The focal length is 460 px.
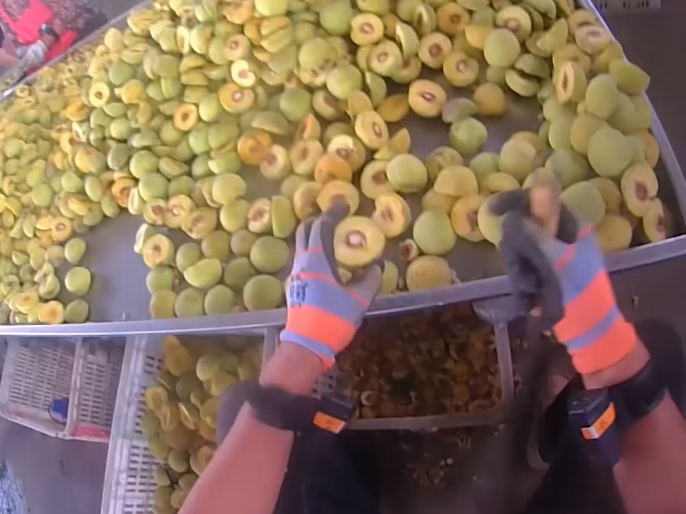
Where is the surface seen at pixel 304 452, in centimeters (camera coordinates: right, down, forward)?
(-3.2, 19.5, 42.8)

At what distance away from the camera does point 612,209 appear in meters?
0.496

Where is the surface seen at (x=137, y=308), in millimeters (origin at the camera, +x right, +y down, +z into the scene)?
(-405, 110, 848)

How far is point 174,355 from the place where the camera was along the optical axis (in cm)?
93.7

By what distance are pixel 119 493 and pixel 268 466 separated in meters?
0.643

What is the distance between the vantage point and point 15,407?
1.095 metres

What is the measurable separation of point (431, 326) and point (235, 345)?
0.409 m

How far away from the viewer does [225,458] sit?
1.281 feet

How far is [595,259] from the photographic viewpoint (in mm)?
326

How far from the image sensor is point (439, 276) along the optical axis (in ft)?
1.940

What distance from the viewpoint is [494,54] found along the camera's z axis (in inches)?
25.61

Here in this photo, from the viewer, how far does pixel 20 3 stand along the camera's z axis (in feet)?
5.128

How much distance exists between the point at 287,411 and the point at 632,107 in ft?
1.828

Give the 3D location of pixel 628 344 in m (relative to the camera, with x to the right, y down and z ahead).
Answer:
(0.236, 0.075, 0.320)

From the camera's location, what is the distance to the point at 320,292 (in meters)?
0.432

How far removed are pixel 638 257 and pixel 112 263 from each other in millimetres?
964
